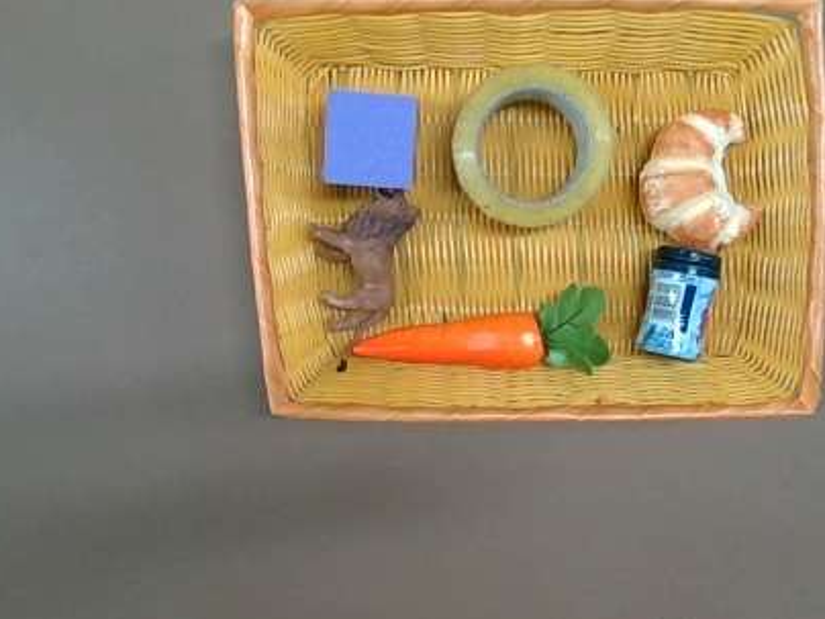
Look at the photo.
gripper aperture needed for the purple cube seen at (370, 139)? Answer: Approx. 59 mm
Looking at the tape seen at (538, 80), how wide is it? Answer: Approx. 110 mm
